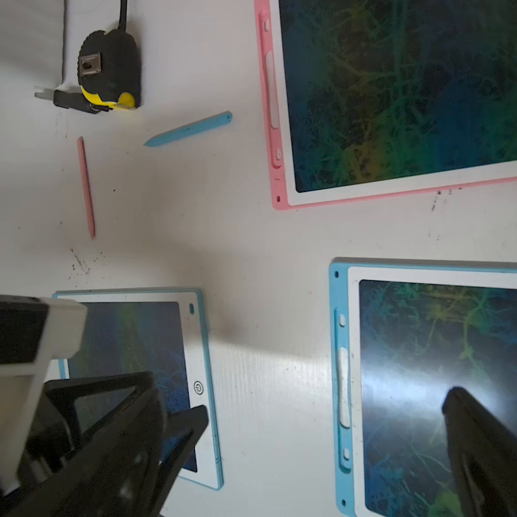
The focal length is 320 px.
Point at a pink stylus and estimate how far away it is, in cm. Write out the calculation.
Pixel: (85, 187)
Edges: (79, 137), (93, 239)
Size in pixels = √((93 − 79)² + (239 − 137)²) = 103 px
Physical size ≈ 11.9 cm
Depth = focal length × physical size / size in pixels = 320 × 11.9 / 103 = 37.0 cm
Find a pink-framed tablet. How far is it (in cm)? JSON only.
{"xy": [478, 74], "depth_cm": 19.6}
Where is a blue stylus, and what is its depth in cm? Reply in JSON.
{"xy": [189, 129], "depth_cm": 31.0}
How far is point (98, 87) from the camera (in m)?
0.322
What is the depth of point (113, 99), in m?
0.322
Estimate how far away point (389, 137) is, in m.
0.222
